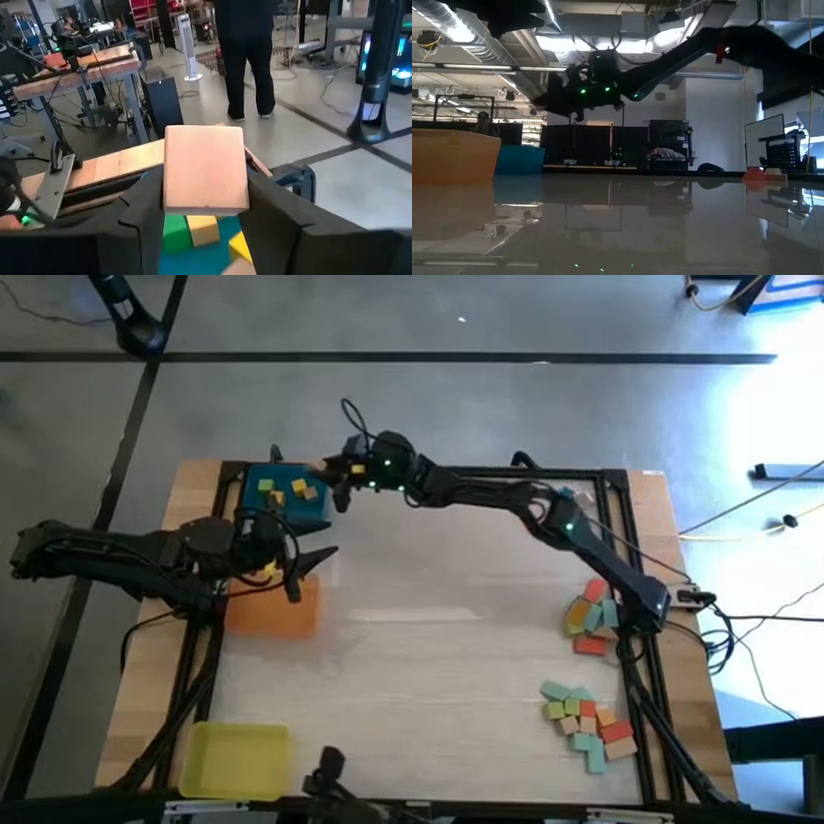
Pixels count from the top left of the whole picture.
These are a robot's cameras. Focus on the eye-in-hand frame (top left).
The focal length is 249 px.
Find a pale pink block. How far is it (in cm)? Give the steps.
Pixel: (204, 168)
Edges: (164, 170), (245, 170)
Apparent size = 245 - 164 = 81 px
Physical size: about 3.0 cm
Depth = focal length * physical size / apparent size = 249 * 3.0 / 81 = 9.2 cm
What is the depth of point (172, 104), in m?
2.081
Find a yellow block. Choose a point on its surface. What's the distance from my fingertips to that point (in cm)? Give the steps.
Where the fingertips would meet: pixel (195, 180), depth: about 10.9 cm
Yellow block: pixel (202, 226), depth: about 26.3 cm
Ahead = object depth - fingertip depth = 26.3 - 10.9 = 15.4 cm
Right of the fingertips: about 2.2 cm
Down from the fingertips: about 7.5 cm
Straight-line distance = sqrt(ahead^2 + right^2 + down^2) = sqrt(15.4^2 + 2.2^2 + 7.5^2) = 17.3 cm
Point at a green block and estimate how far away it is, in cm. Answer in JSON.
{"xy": [174, 232], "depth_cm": 26.6}
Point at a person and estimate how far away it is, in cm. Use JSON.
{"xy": [249, 53], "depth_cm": 193.3}
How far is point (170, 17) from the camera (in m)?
5.327
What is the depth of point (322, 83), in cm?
267.1
